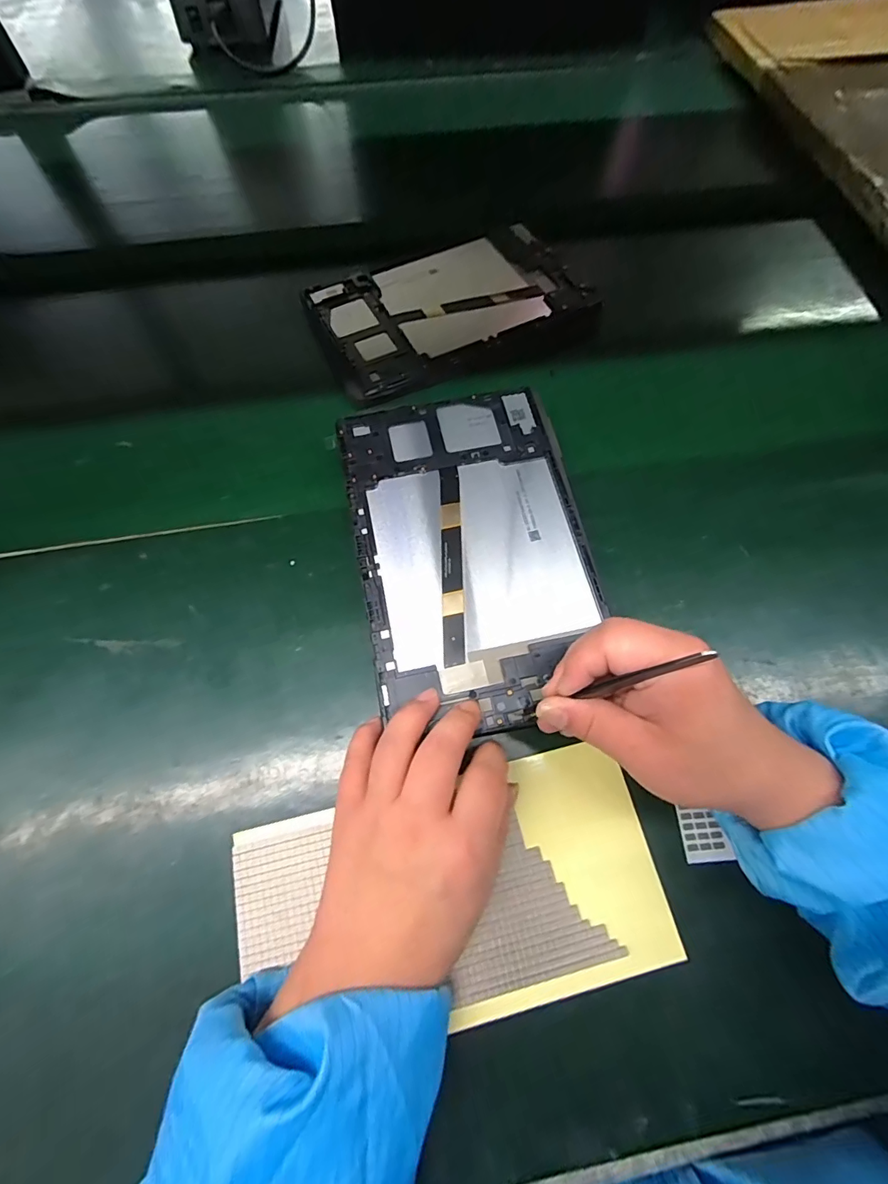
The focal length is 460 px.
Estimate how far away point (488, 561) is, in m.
0.309
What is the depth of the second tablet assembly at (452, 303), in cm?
43.2
